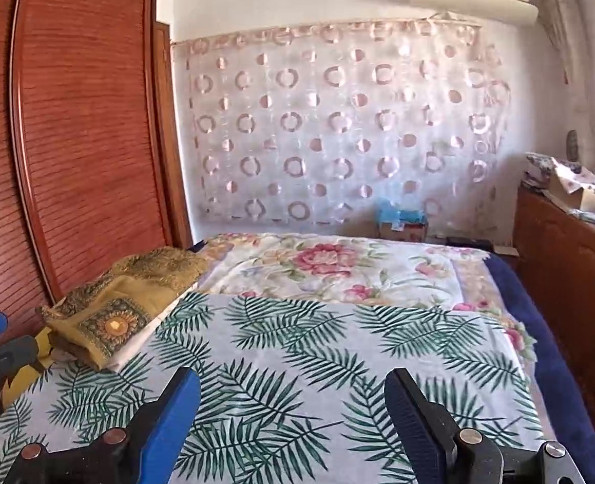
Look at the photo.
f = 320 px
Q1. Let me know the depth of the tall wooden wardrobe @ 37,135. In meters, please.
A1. 0.663 meters

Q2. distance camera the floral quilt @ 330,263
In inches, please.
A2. 50.6 inches

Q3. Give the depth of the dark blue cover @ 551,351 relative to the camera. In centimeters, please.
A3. 66.6 centimeters

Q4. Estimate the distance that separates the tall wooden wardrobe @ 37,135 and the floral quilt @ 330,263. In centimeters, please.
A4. 115.2 centimeters

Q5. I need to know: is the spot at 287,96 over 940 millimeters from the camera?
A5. yes

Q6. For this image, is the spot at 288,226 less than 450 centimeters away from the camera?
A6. yes

